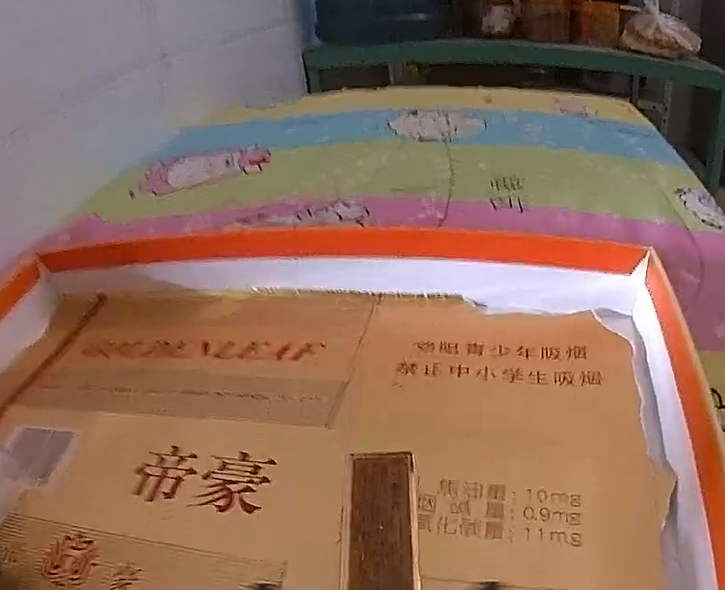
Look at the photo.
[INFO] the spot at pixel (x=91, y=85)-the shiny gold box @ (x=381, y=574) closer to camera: shiny gold box @ (x=381, y=574)
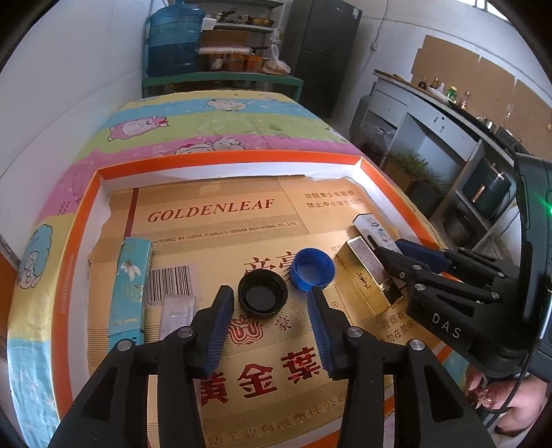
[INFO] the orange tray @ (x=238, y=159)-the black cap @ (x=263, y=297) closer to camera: black cap
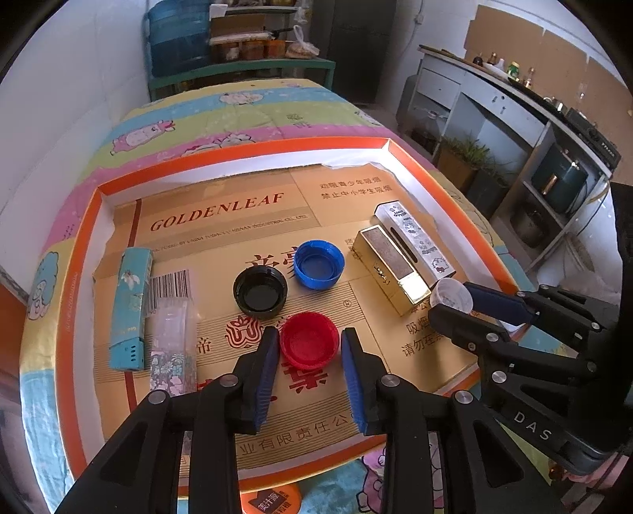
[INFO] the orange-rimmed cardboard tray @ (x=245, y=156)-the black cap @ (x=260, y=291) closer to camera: black cap
